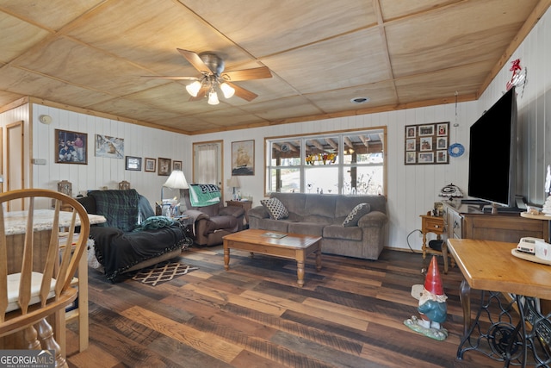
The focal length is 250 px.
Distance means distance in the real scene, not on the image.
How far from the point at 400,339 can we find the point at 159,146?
217 inches

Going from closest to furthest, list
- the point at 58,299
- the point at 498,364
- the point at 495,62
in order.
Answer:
the point at 58,299 < the point at 498,364 < the point at 495,62

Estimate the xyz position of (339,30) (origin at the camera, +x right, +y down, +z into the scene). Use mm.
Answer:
(539, -1288, 2139)

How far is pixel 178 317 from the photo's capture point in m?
2.12

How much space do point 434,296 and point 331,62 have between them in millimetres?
2363

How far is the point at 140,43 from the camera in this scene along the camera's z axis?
2.31 metres

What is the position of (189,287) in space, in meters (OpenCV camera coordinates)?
(-0.91, 1.10, 2.71)

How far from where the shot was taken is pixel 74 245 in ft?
5.90

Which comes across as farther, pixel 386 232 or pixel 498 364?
pixel 386 232

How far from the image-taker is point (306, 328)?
196 centimetres

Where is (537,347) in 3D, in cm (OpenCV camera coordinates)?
(180, 112, 175)

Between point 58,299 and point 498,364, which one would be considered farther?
point 498,364

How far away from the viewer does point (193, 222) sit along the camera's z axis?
171 inches

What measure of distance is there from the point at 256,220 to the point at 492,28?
376 cm

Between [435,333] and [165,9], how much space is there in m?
3.08

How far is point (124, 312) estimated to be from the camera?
2.20 m

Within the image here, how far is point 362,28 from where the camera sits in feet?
6.88

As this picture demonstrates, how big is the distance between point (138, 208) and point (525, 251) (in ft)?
13.7

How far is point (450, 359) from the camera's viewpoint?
161 cm

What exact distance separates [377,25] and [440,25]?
0.51 m

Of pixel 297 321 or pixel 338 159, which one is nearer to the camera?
pixel 297 321

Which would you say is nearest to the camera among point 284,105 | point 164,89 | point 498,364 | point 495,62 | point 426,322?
point 498,364

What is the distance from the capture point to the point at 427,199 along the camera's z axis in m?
4.03
